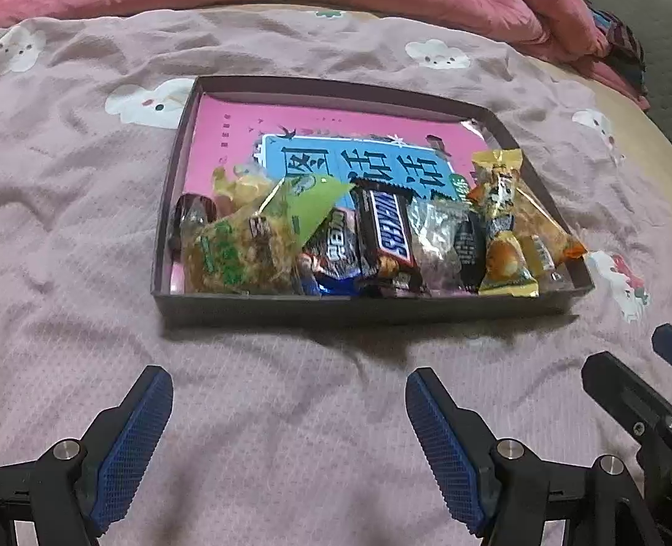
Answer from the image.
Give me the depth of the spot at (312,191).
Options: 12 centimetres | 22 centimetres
22 centimetres
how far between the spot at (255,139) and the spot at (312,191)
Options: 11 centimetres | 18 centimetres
11 centimetres
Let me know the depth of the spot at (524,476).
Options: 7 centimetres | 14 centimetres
7 centimetres
